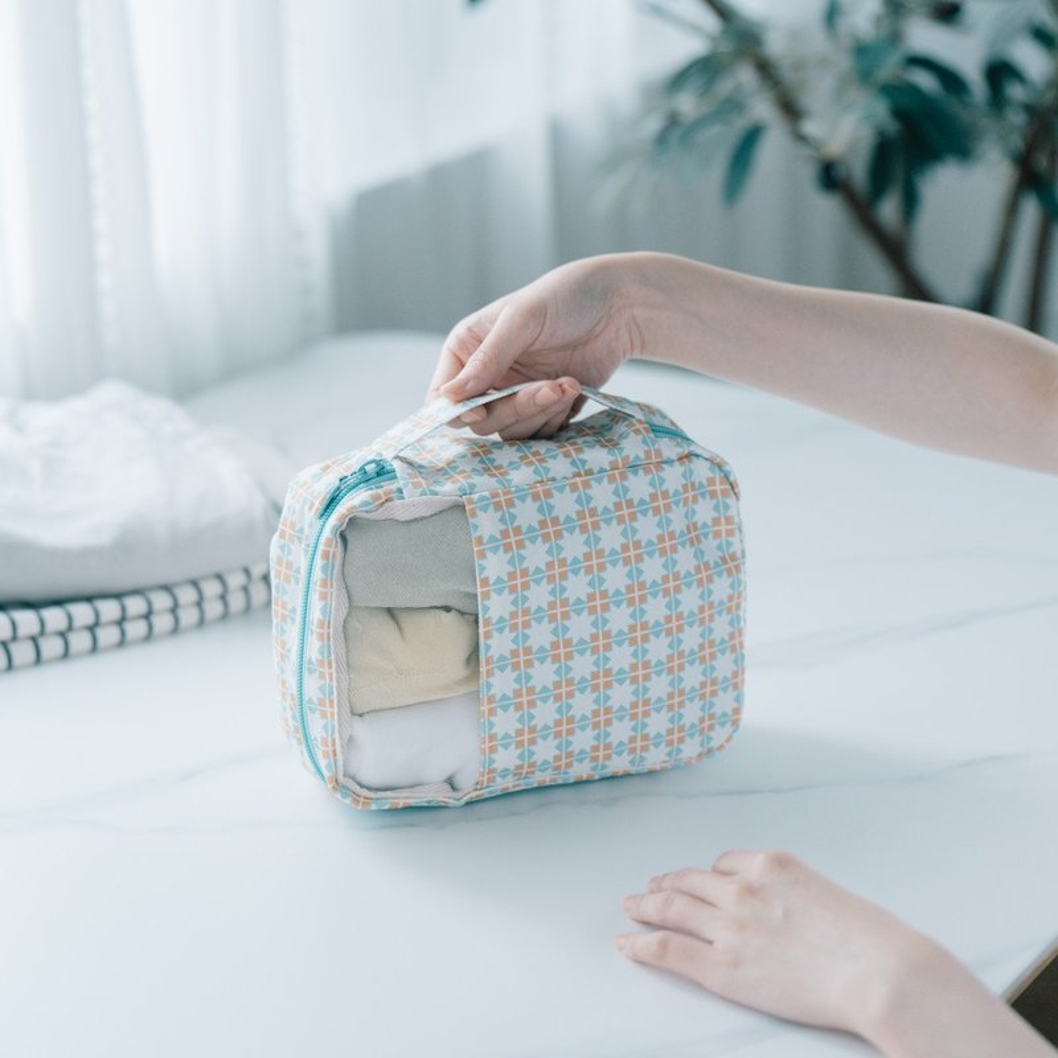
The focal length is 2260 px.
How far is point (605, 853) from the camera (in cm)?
119.3
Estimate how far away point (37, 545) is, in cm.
143.2
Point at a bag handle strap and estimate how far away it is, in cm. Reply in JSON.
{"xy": [454, 411], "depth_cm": 121.5}
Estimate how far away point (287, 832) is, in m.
1.215
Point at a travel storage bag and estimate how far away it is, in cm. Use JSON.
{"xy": [509, 607], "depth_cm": 118.3}
